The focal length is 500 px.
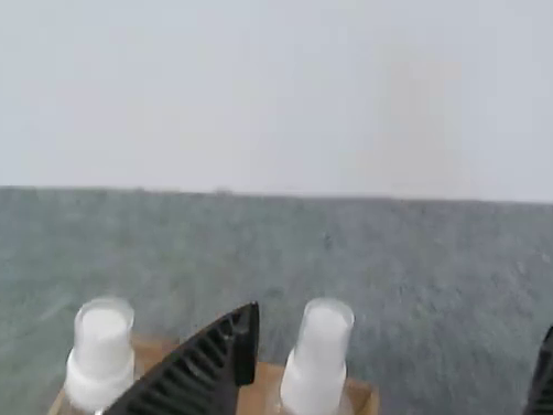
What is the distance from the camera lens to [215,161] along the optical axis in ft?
1.598

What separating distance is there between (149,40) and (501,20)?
0.279 meters

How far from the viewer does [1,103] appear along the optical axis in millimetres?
444

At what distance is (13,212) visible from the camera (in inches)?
18.22

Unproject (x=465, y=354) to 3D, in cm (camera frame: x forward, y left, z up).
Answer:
(36.4, -14.3, -11.1)

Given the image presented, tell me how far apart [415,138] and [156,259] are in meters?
0.261

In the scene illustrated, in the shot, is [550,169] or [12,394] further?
[550,169]

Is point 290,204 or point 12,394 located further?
point 290,204

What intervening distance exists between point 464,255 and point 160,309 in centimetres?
25.9

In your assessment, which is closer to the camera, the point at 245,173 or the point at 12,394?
the point at 12,394

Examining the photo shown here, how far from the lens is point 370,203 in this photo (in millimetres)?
471

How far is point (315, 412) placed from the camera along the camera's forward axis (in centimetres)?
27.1

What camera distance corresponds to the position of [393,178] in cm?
50.1

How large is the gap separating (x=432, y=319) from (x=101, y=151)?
332mm

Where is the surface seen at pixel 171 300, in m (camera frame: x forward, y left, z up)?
(0.397, 0.083, -0.074)

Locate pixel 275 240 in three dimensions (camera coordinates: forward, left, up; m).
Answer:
(0.441, 0.000, -0.029)

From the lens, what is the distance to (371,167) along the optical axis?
1.611 ft

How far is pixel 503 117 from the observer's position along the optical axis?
1.483 ft

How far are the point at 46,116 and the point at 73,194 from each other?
7.1 cm

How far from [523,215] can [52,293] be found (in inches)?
16.34

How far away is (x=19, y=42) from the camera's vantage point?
404 mm
